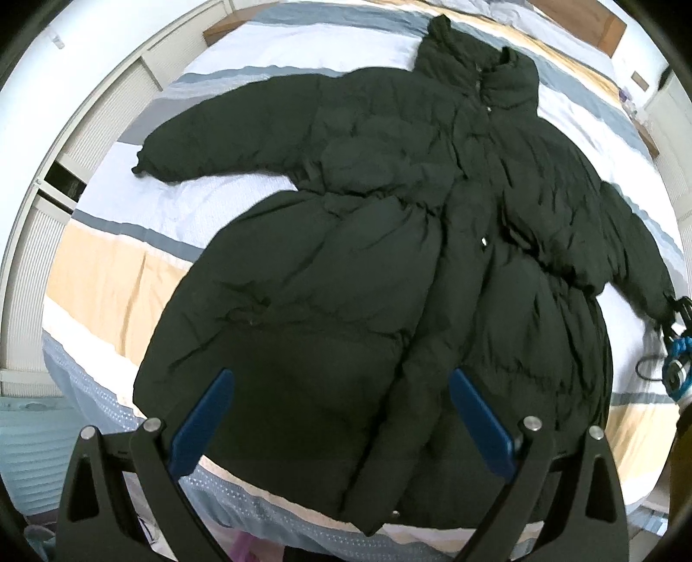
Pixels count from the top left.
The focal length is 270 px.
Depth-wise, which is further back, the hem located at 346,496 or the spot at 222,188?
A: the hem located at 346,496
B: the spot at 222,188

B

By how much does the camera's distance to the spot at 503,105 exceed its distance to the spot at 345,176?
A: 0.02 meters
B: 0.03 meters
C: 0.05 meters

C

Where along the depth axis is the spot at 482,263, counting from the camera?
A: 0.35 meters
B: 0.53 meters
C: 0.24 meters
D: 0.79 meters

C

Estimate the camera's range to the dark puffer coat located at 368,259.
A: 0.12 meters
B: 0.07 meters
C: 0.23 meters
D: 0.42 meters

C

